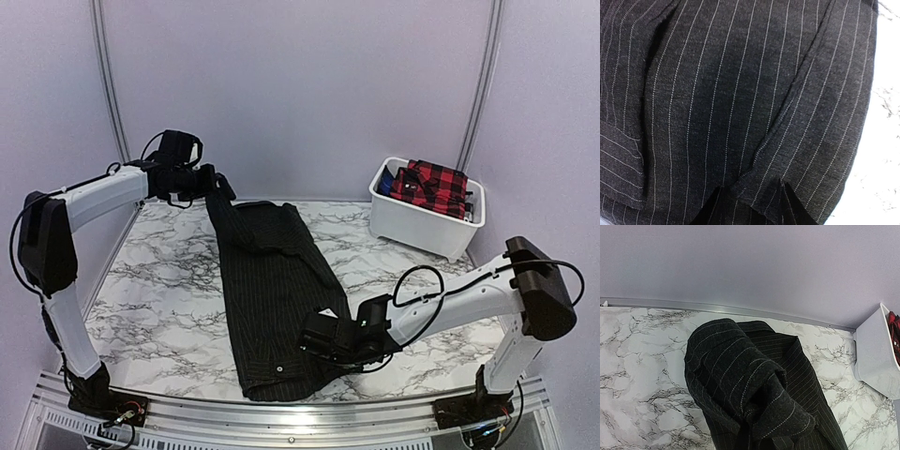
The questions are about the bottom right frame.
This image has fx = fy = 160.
The distance of the bunched cloth near (750, 384) from the metal rail near (717, 308) is about 32.5 centimetres.
distance from point (861, 237) to point (732, 340) is roughly 33.6 centimetres
The Euclidean distance from point (860, 428) to point (657, 399) measures 55.7 centimetres.
Of the bunched cloth near (750, 384) and the metal rail near (717, 308), the one in front from the camera's view is the bunched cloth.
Depth-wise, of point (732, 340) and point (860, 428), the nearer is point (732, 340).
Point (846, 254) is at a depth of 26.8 centimetres.
In the depth comparison of point (688, 291) and point (861, 237), the closer one is point (861, 237).
From where the picture was taken, point (639, 335) is about 28.1 centimetres away.
